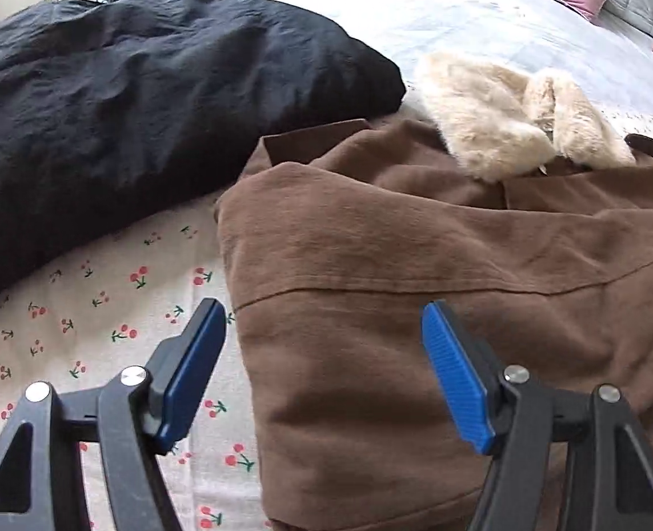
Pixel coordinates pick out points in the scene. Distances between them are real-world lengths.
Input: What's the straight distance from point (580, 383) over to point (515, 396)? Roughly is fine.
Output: Roughly 6 inches
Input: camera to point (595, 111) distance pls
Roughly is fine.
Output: Roughly 11 inches
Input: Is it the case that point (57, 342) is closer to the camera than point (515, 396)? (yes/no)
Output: No
